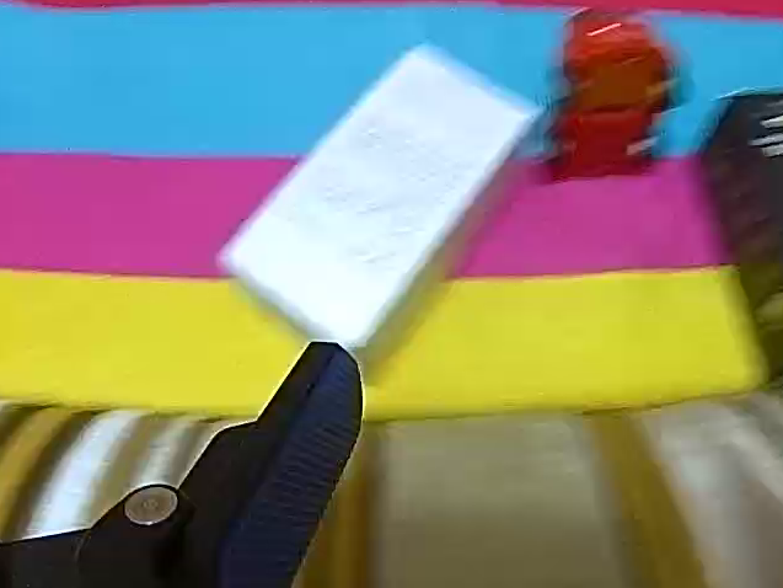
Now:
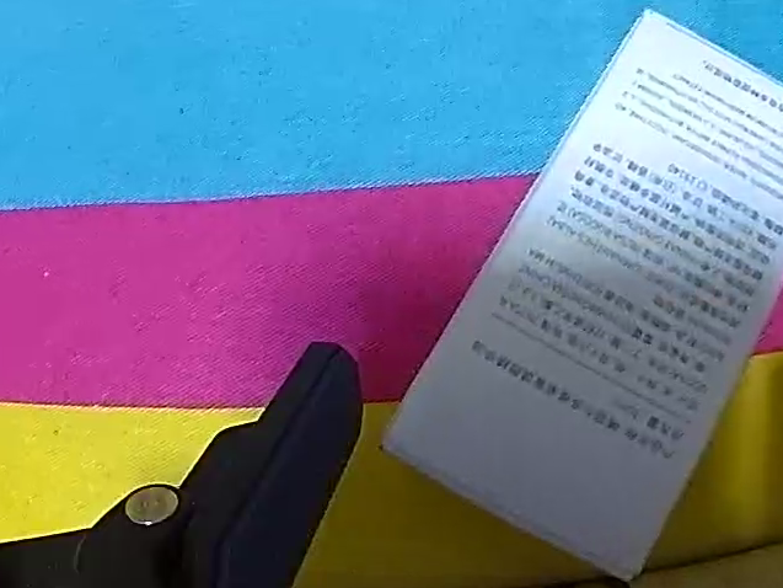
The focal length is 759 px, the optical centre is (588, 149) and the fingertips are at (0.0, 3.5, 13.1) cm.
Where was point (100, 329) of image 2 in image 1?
[57, 227]
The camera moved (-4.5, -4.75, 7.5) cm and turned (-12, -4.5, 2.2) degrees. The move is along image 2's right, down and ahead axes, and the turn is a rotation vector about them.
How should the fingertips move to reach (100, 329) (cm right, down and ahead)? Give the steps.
Same point in image 1: (57, 227)
Lens distortion: large, but it has little effect on this depth
Without the rotation = (57, 227) rotated by (12, 4.5, -2.2) degrees = (143, 86)
Shift in y = 86 − 329 = -243 px
Pixels from centre = 86 − 149 = -63 px
Depth = (focal length × move down − pixels from centre × move ahead) ÷ shift = (759 × (-4.75) − (-63) × 7.5) ÷ (-243) = (-3605.25 − (-472.5)) ÷ (-243) = -3132.75 ÷ (-243) = 12.9 cm
Right of the camera ≈ -10.0 cm
Down from the camera ≈ 3.7 cm
Offset = (right, down, depth) − fingertips = (-10.0, 3.7, 12.9) − (0.0, 3.5, 13.1) = (-10.0, 0.2, -0.2) cm
Would the fingertips close on that exact spot? no
